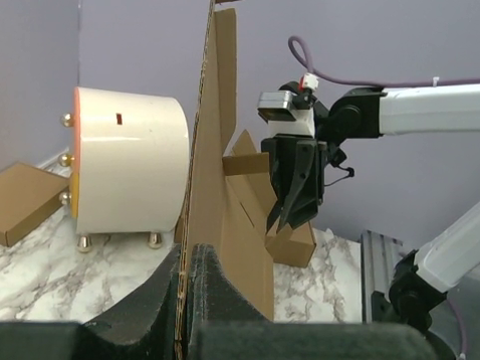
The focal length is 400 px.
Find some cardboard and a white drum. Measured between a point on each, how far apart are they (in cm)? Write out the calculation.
Cardboard: at (7, 206), depth ≈ 69.5 cm
White drum: at (128, 159), depth ≈ 58.1 cm
Difference across the image ≈ 24.9 cm
Depth difference = 69.5 - 58.1 = 11.4 cm
Distance = sqrt(difference across the image^2 + depth difference^2) = sqrt(24.9^2 + 11.4^2) = 27.4 cm
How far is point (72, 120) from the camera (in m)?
0.611
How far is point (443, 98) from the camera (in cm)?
45.0
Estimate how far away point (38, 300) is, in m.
0.583
